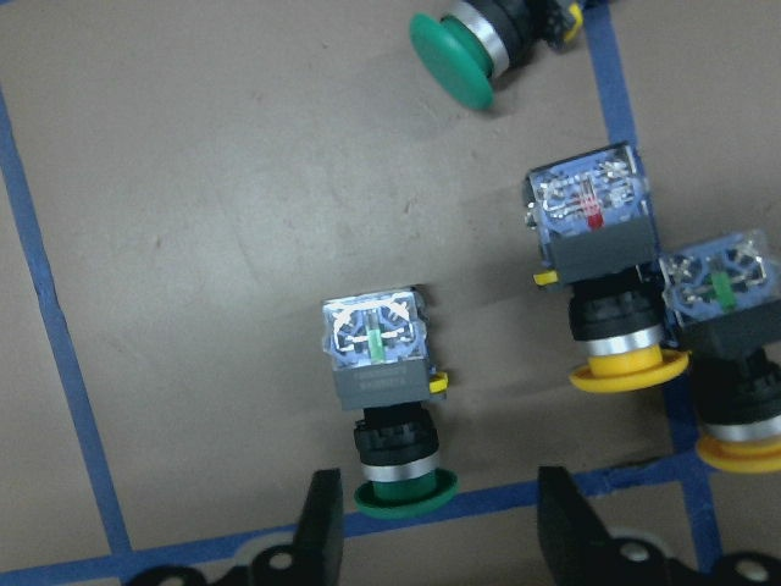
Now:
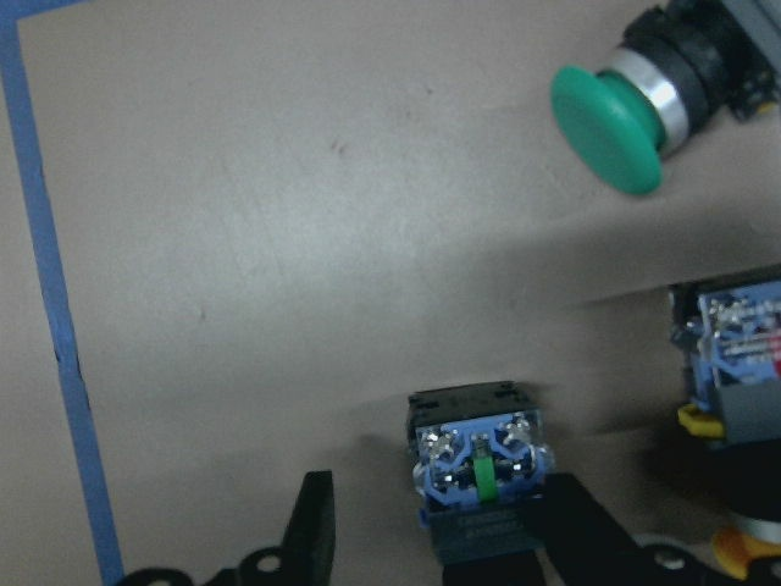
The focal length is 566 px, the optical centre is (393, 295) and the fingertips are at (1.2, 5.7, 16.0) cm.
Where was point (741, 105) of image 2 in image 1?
[554, 39]
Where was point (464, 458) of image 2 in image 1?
[359, 328]
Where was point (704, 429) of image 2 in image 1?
[546, 277]
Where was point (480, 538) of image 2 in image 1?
[371, 391]
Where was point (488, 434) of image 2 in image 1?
[376, 310]
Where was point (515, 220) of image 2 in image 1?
[401, 142]
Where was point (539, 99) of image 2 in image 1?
[408, 46]
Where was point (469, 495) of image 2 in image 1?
[363, 357]
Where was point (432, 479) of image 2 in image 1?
[335, 344]
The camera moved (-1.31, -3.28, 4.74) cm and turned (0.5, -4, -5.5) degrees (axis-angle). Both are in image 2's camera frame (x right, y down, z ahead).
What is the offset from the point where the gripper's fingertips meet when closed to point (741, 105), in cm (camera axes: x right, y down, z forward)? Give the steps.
Same point in image 1: (554, 39)
Lens distortion: small
Corrected for the turn = (554, 39) rotated by (-0.5, 4, 5.5) degrees = (621, 58)
Parallax in x = 621 - 741 = -120 px
Pixels from centre = 621 - 393 = 228 px
Depth = (focal length * move right - pixels from centre * move ahead) / parallax = (566 * (-1.31) - 228 * 4.74) / (-120) = (-741.46 - 1080.72) / (-120) = -1822.18 / (-120) = 15.2 cm
Right of the camera = (x - centre x) * depth / focal length = (741 - 393) * 15.2 / 566 = 9.3 cm
Down from the camera = (y - centre y) * depth / focal length = (105 - 295) * 15.2 / 566 = -5.1 cm
From the fingertips = (right, down, depth) - fingertips = (9.3, -5.1, 15.2) - (1.2, 5.7, 16.0) = (8.1, -10.8, -0.8) cm
If I closed now, would that point be between the fingertips? no
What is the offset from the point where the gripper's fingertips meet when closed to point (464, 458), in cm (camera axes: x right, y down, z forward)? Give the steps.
Same point in image 1: (359, 328)
Lens distortion: small
Corrected for the turn = (359, 328) rotated by (-0.5, 4, 5.5) degrees = (395, 331)
Parallax in y = 331 - 458 = -127 px
Pixels from centre = 331 - 295 = 36 px
Depth = (focal length * move down - pixels from centre * move ahead) / parallax = (566 * (-3.28) - 36 * 4.74) / (-127) = (-1856.48 - 170.64) / (-127) = -2027.12 / (-127) = 16.0 cm
Right of the camera = (x - centre x) * depth / focal length = (464 - 393) * 16.0 / 566 = 2.0 cm
Down from the camera = (y - centre y) * depth / focal length = (458 - 295) * 16.0 / 566 = 4.6 cm
From the fingertips = (right, down, depth) - fingertips = (2.0, 4.6, 16.0) - (1.2, 5.7, 16.0) = (0.8, -1.1, 0.0) cm
If I closed now, would that point be between the fingertips? maybe
